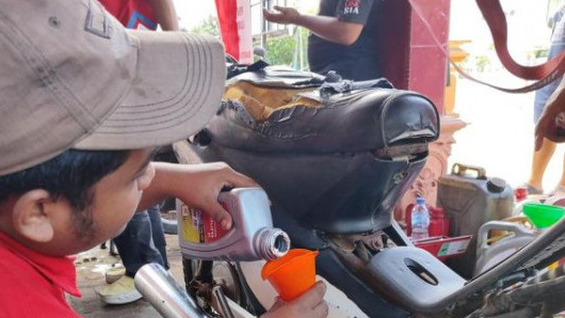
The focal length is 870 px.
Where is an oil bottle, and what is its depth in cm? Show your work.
Position in the image: (240, 234)
Opposite edges: (178, 231), (283, 231)
Apparent span = 283 − 178 = 105 px
Physical span ≈ 14.9 cm
Distance from the camera = focal length × physical span ÷ apparent span = 870 × 14.9 ÷ 105 = 123.5 cm
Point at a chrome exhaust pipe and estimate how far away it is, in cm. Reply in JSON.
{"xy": [180, 312], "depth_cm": 166.9}
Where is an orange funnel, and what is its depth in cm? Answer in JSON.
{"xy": [295, 285], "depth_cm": 111.4}
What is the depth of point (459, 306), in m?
1.186
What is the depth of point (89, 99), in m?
0.854
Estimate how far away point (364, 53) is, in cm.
225.6
